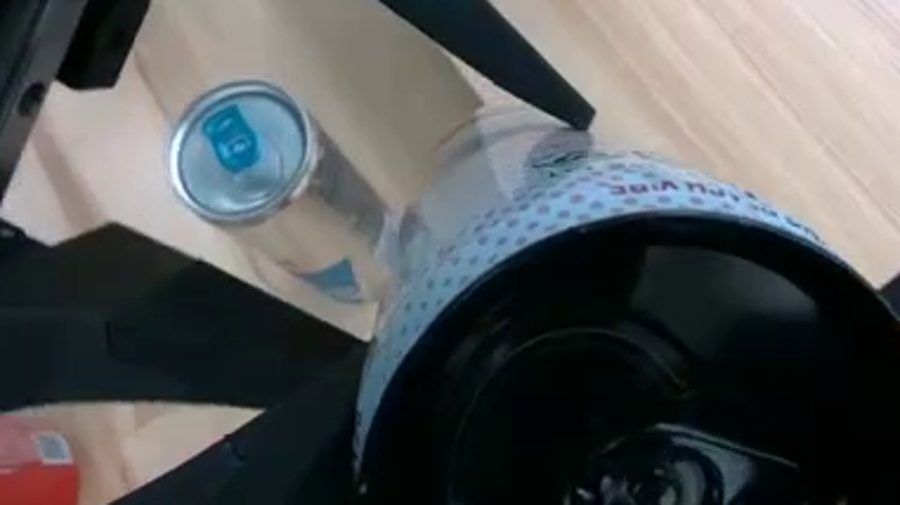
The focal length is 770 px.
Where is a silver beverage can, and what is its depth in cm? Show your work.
Position in the image: (263, 175)
Edge pixels: (255, 247), (325, 135)
Size in the image = sqrt((325 - 255)^2 + (247 - 135)^2) = 132 px
True size ≈ 4.9 cm
Distance = focal length * true size / size in the image = 770 * 4.9 / 132 = 28.6 cm
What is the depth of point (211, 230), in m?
0.404
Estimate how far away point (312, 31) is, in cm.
43.5
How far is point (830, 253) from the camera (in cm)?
6.9
